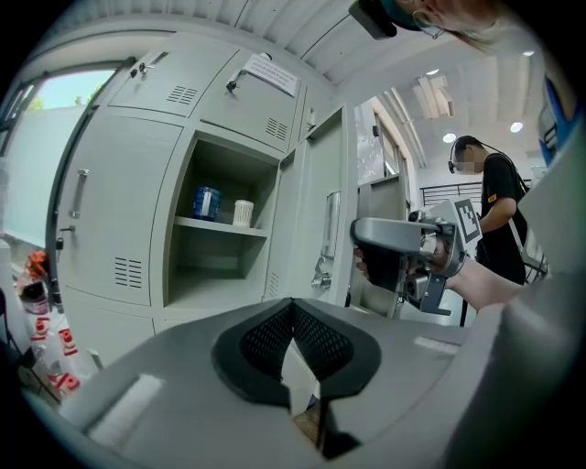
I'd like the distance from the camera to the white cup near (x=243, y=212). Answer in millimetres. Around 386 millimetres.
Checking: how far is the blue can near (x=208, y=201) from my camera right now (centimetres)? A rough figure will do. I'd say 31 centimetres.
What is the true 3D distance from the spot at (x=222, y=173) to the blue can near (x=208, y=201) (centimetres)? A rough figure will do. About 27 centimetres apart.
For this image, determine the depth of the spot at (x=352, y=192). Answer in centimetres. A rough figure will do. 16 centimetres, roughly.
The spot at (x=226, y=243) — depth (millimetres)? I'd estimate 651 millimetres.
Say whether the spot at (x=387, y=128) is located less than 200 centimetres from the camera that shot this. No
